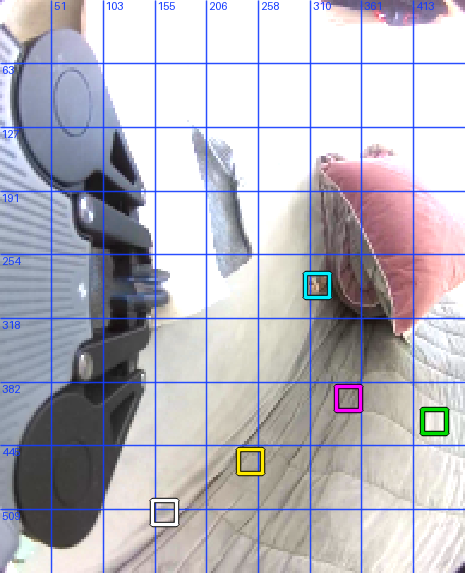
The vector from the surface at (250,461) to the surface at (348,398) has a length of 24.1 cm.
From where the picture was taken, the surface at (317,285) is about 58.7 cm away.
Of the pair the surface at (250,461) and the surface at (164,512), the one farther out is the surface at (250,461).
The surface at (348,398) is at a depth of 45.2 cm.
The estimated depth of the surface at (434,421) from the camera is 37.0 cm.
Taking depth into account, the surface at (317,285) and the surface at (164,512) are 53.5 cm apart.
